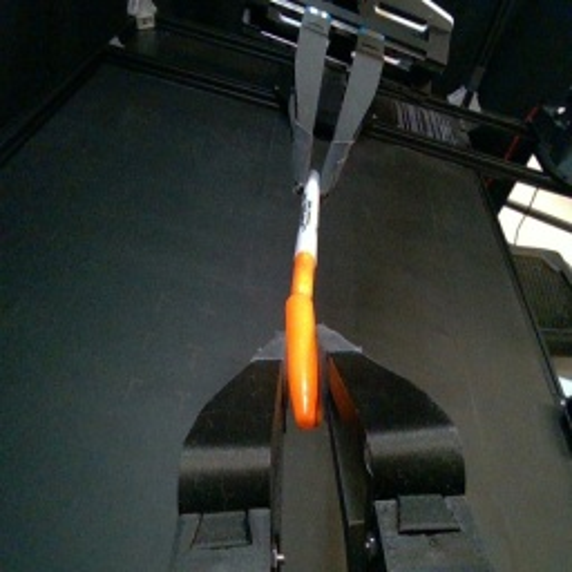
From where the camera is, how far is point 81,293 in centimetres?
38.1

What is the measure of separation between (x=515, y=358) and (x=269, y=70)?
24.65 inches

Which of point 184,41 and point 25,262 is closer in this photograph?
point 25,262

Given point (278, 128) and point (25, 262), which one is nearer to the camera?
point (25, 262)

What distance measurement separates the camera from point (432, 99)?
2.636ft

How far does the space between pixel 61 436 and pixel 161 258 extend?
18.3 cm

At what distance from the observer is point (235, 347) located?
1.246 ft

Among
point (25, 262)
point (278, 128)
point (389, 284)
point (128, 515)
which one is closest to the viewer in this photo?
point (128, 515)

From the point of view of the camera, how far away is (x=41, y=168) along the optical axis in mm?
475

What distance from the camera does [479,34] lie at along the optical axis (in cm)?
73.6

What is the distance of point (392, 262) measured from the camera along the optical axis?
498 mm

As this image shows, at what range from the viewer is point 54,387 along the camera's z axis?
32.3 centimetres

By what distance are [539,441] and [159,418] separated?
0.41 meters

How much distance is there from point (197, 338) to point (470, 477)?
299 millimetres

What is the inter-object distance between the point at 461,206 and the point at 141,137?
1.784ft

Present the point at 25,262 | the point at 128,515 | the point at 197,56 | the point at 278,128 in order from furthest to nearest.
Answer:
the point at 197,56, the point at 278,128, the point at 25,262, the point at 128,515

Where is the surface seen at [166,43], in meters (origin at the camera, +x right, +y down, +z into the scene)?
(-0.257, -0.397, 0.745)

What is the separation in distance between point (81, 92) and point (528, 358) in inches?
29.48

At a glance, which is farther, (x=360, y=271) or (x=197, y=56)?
(x=197, y=56)

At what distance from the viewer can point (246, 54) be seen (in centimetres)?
78.7

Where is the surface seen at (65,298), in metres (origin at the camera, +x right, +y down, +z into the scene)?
(-0.238, 0.007, 0.375)

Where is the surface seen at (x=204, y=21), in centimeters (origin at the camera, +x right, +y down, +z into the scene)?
(-18.8, -46.4, 79.8)

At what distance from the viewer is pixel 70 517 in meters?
0.27
